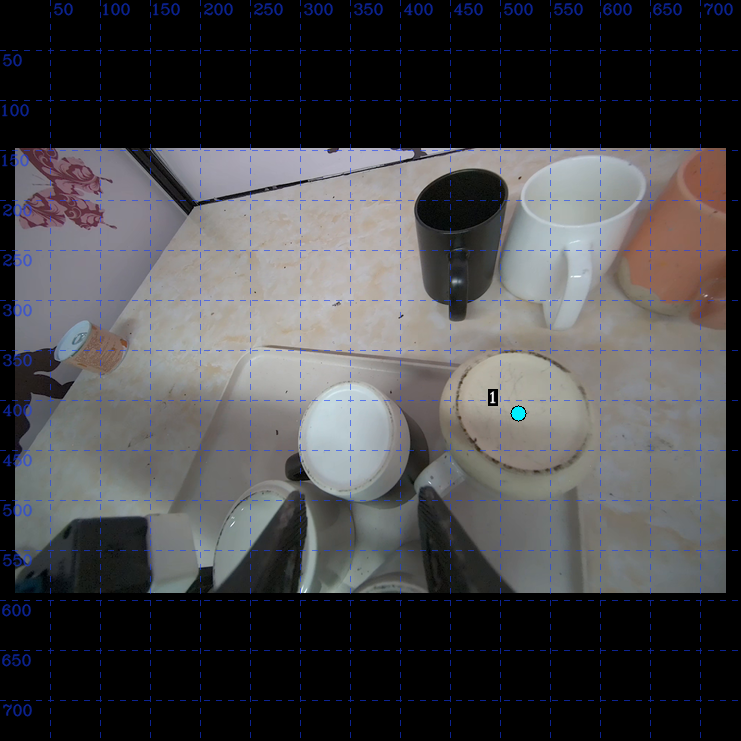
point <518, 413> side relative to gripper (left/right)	right
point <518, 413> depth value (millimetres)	141
